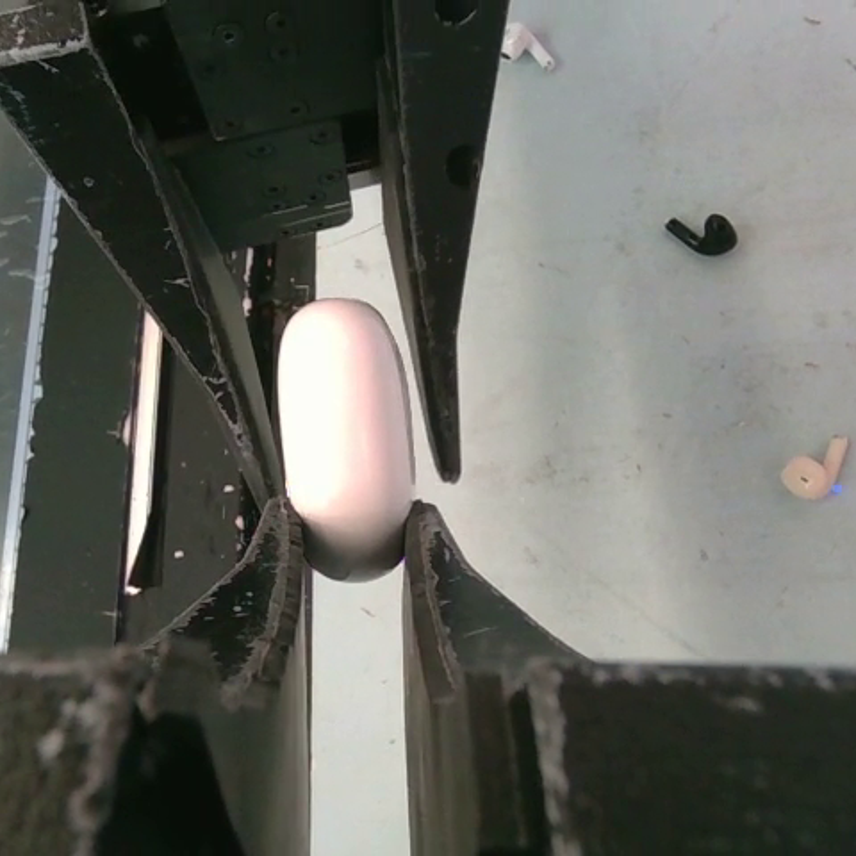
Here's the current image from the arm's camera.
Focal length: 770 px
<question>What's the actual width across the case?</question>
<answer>The case is roughly 2.3 cm across.</answer>
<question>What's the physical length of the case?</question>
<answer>The longest visible dimension of the case is 5.2 cm.</answer>
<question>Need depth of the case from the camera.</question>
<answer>The range from the camera to the case is 13.2 cm.</answer>
